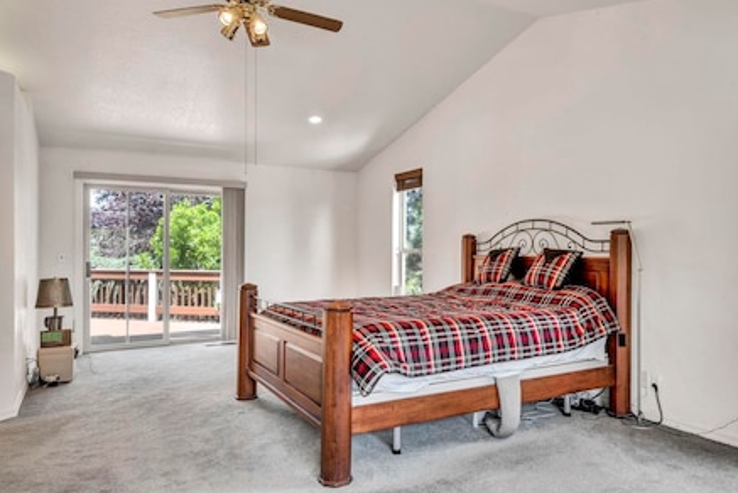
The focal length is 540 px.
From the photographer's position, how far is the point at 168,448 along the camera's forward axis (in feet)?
10.9

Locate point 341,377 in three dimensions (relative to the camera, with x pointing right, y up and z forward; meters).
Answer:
(-0.13, -0.68, 2.78)

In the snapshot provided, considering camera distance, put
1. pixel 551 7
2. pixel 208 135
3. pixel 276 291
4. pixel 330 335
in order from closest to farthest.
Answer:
pixel 330 335 < pixel 551 7 < pixel 208 135 < pixel 276 291

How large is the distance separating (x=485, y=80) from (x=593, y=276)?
7.55 ft

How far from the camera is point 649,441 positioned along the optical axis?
3.28 meters

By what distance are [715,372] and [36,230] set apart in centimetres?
630

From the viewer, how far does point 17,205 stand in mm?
4182

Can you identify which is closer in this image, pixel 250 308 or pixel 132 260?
pixel 250 308

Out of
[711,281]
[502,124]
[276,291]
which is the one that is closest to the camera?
[711,281]

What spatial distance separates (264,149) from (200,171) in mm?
877

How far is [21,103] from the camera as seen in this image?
443cm

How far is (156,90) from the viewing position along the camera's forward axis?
16.4 feet

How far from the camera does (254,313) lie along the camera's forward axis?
4.33 meters

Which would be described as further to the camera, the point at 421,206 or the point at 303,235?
the point at 303,235

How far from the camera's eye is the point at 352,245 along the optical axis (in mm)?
7772

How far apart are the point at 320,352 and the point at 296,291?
4413 millimetres

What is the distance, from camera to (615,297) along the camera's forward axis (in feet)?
12.5

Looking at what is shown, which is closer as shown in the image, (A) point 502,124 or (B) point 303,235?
(A) point 502,124

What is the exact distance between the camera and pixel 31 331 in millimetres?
5493

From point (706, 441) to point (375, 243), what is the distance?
467 cm

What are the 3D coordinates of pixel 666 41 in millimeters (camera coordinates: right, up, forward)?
(2067, 1424, 3609)

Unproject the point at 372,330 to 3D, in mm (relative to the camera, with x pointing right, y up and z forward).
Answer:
(24, -465, 2981)

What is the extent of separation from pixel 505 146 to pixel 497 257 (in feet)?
3.59
